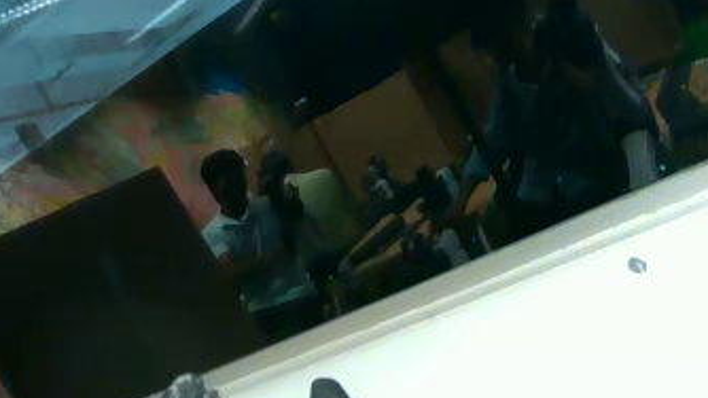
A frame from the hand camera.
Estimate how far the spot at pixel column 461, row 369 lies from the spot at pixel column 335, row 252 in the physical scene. 22.3 cm
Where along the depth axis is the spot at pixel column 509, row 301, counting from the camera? 83.5 cm
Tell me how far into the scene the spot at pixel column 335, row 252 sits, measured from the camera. 96.8 cm
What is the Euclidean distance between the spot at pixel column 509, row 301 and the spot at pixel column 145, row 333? 58.1 cm
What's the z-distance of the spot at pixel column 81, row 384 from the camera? 113.5 cm
